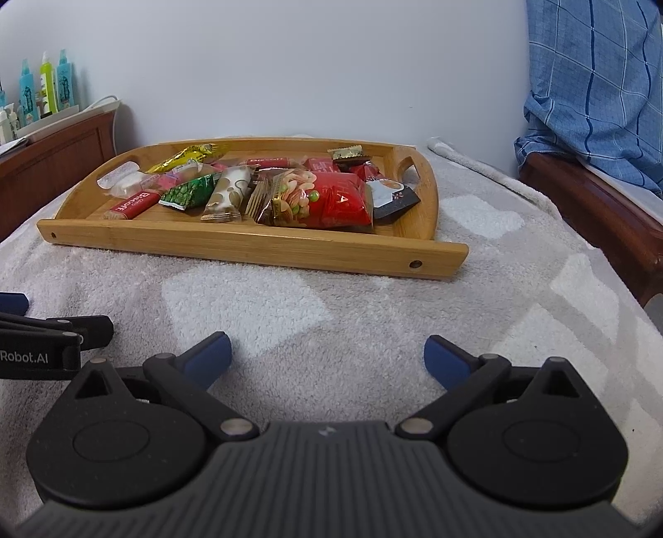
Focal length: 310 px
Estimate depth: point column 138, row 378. I'd say 7 cm.
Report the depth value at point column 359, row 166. That's 29 cm.
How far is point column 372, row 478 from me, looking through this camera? Looks like 4 cm.
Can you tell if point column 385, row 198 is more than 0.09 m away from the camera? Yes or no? Yes
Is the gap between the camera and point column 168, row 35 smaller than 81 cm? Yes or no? Yes
